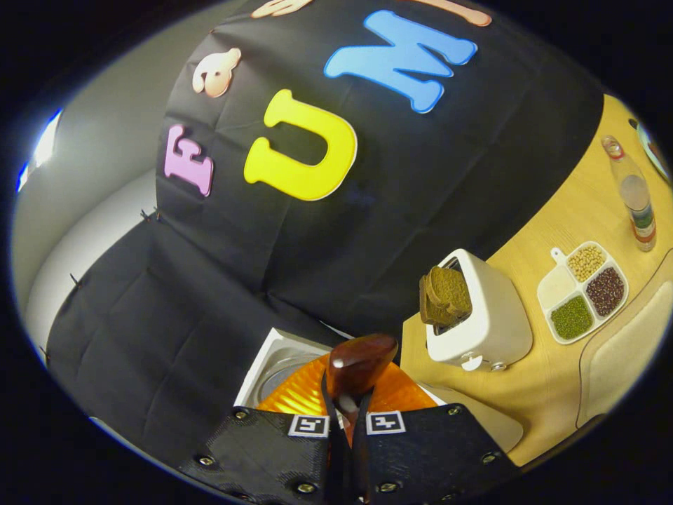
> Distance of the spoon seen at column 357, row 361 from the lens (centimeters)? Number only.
7.8
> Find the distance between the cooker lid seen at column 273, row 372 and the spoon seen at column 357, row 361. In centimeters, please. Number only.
28.3
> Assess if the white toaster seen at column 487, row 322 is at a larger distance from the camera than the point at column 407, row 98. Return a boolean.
false
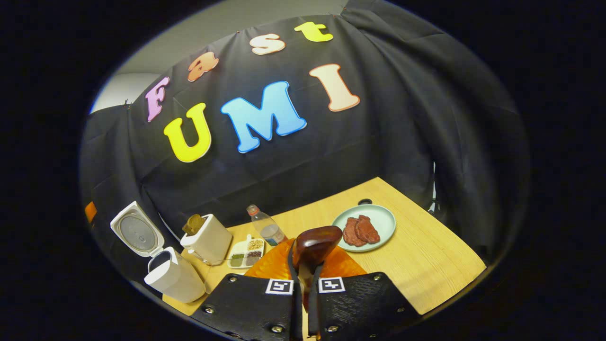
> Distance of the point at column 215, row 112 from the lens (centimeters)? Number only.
63.1
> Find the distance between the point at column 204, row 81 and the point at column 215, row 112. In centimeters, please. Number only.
26.9
